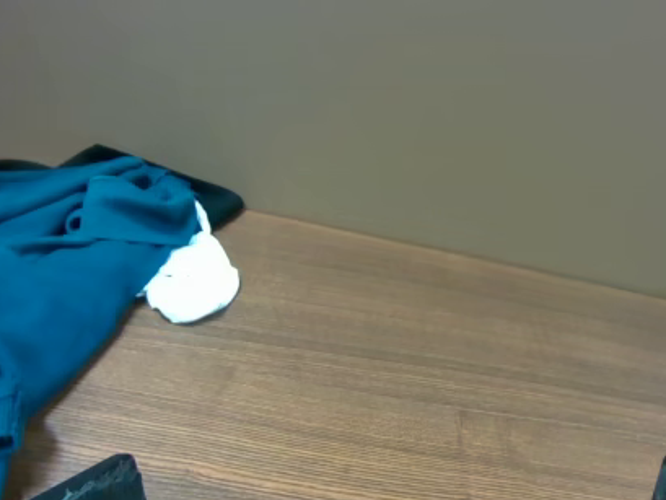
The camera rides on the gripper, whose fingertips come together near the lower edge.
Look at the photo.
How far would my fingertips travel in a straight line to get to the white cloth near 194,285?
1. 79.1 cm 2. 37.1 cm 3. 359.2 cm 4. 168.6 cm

2.

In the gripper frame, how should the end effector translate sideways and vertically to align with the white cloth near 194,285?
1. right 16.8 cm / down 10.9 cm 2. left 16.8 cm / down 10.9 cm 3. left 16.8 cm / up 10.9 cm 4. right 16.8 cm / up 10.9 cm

2.

